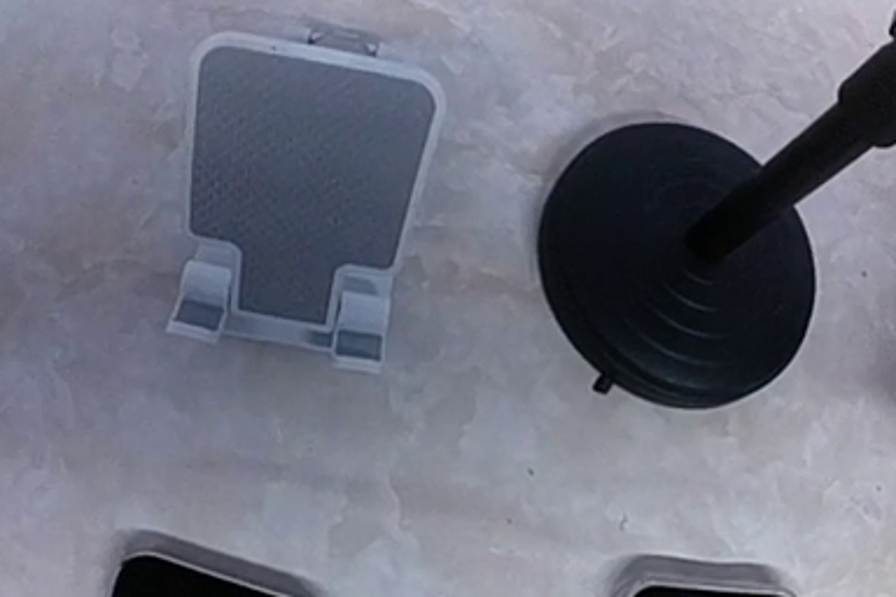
Question: Considering the gripper fingers open to 100 mm, is the white-grey tablet stand near (309, 190) narrow enough to fit between them? Reply YES or NO.
Answer: YES

Question: Centring the white-grey tablet stand near (309, 190) horizontally in the frame: does it need to travel right or left?
Answer: Right

